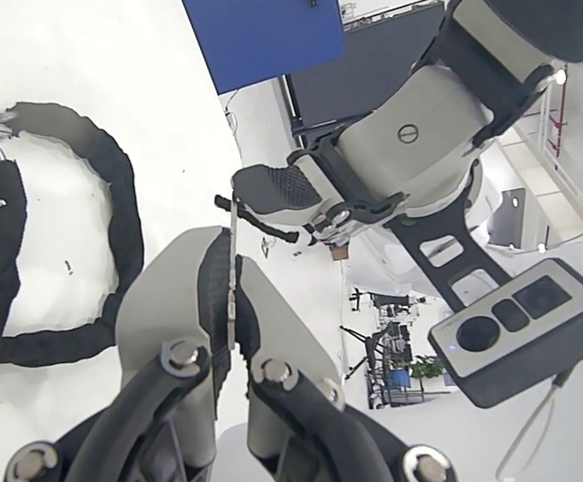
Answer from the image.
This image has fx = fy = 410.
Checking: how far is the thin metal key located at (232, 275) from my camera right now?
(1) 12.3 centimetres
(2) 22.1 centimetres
(1) 12.3 centimetres
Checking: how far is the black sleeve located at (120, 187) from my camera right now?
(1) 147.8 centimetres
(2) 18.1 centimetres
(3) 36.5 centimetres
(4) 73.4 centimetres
(3) 36.5 centimetres
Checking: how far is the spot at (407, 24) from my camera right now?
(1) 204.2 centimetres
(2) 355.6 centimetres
(2) 355.6 centimetres
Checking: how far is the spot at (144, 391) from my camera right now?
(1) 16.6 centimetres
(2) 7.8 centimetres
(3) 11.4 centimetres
(2) 7.8 centimetres
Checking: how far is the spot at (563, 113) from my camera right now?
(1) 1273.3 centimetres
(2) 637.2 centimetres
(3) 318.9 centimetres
(2) 637.2 centimetres
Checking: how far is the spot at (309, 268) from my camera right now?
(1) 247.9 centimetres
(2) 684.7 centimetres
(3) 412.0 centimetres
(3) 412.0 centimetres
